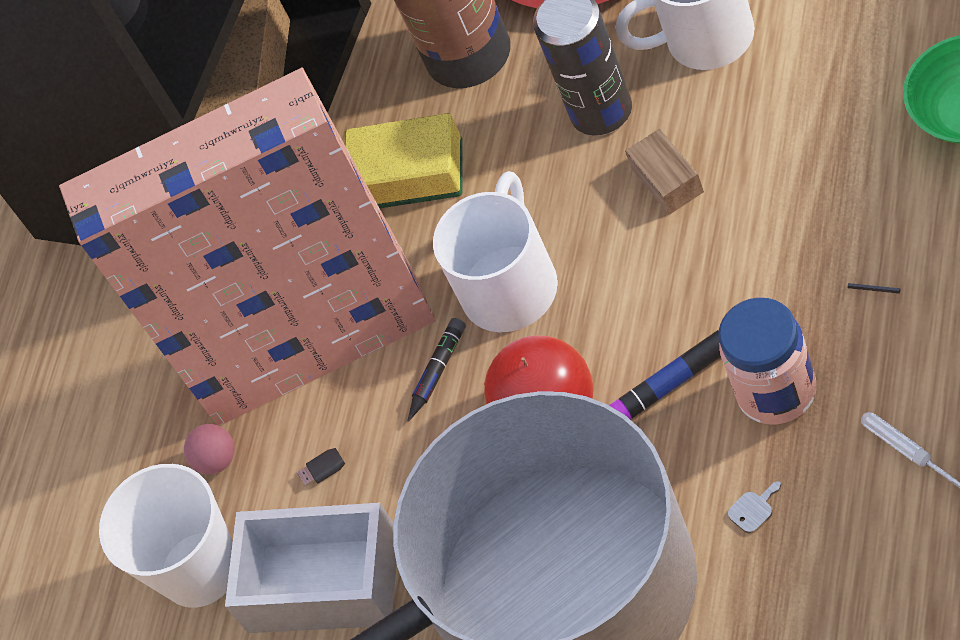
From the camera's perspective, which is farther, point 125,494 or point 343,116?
point 343,116

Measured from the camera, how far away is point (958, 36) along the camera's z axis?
190.2 cm

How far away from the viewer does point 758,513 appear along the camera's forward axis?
5.801ft

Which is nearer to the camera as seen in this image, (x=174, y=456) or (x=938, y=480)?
(x=938, y=480)

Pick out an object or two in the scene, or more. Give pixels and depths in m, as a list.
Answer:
- bin (312, 568): 1.844 m

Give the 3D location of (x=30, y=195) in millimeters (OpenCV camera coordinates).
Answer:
(-374, -104, 2009)

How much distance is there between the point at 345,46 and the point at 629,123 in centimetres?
27.0

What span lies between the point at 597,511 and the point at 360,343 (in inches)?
9.79

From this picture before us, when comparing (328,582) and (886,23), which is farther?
(886,23)

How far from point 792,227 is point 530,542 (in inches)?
12.86

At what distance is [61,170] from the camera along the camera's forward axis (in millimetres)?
1949

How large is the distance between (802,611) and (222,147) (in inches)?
20.82

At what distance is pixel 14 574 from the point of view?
1.916 metres

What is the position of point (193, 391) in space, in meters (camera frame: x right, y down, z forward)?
(-0.224, 0.056, 1.887)

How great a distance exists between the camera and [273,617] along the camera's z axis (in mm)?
1804

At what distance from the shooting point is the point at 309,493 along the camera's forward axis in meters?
1.882

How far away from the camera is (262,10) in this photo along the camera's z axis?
205.9cm

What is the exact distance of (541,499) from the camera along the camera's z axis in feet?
5.974
